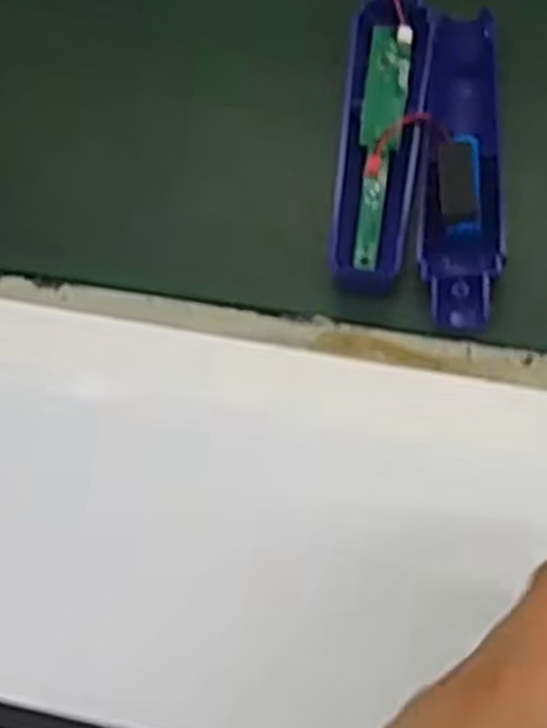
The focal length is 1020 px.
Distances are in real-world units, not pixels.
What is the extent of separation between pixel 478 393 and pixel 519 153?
0.531 feet

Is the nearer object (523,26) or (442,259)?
(442,259)

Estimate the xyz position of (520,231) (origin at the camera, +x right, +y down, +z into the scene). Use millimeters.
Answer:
(131, -71, 529)

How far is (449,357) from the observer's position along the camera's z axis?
0.437m

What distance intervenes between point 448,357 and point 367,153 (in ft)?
0.361

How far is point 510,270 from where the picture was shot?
0.531 metres

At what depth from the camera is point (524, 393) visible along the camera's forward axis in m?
0.429

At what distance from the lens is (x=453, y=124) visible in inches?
18.67

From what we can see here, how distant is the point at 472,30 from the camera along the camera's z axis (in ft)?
1.587

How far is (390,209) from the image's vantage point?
0.468m

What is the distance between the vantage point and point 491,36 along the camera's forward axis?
47.9cm

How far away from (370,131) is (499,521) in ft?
0.628

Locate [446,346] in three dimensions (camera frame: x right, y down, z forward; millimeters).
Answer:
(76, -8, 441)

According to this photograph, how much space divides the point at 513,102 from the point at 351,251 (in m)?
0.141

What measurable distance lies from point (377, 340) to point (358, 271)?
0.034 m

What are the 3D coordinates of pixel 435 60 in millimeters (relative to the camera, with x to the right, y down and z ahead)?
(80, -149, 486)

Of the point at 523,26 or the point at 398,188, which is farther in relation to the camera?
the point at 523,26

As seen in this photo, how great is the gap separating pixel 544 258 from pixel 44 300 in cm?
25.5

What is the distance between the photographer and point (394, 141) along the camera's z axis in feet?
1.565

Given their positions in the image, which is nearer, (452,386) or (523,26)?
(452,386)

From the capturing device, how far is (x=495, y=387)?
431 millimetres
